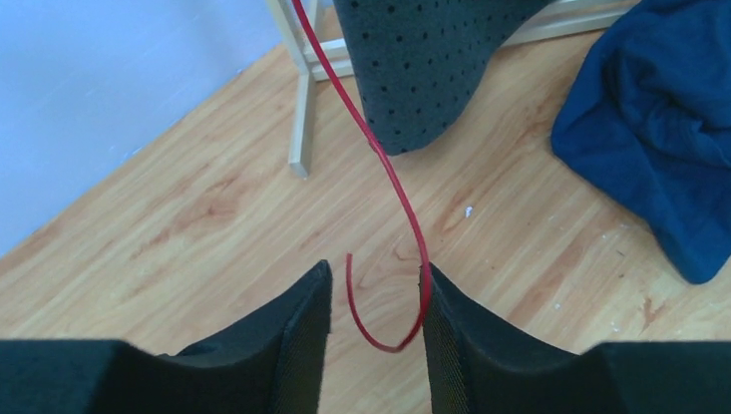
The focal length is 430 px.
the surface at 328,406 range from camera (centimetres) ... 30.8
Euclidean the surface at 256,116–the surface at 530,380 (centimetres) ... 48.8
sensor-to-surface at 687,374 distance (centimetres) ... 3.1
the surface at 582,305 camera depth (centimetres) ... 30.3
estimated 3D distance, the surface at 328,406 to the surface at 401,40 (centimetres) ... 26.0
